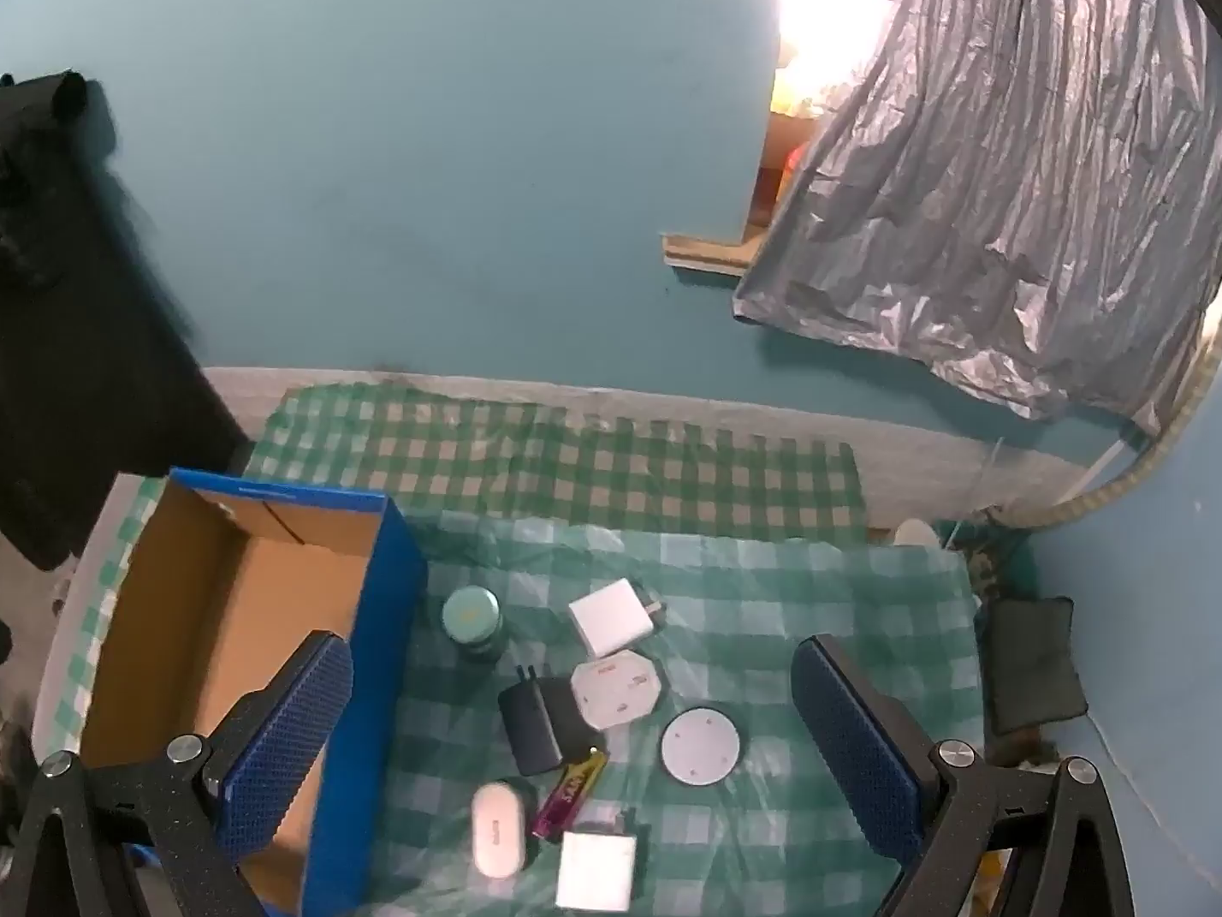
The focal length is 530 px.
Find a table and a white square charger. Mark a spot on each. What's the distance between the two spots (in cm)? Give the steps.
Table: pixel (808, 878), depth ≈ 29.0 cm
White square charger: pixel (613, 619), depth ≈ 38.8 cm
Difference across the image ≈ 24.8 cm
Depth difference = 38.8 - 29.0 = 9.8 cm
Straight-line distance = √(difference across the image² + depth difference²) = √(24.8² + 9.8²) = 26.7 cm
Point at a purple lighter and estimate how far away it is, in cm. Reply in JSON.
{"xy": [570, 794], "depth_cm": 33.3}
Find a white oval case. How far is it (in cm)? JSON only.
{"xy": [497, 827], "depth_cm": 30.6}
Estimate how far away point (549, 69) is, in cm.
45.2
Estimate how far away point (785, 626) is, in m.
0.404
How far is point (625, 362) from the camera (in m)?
0.849
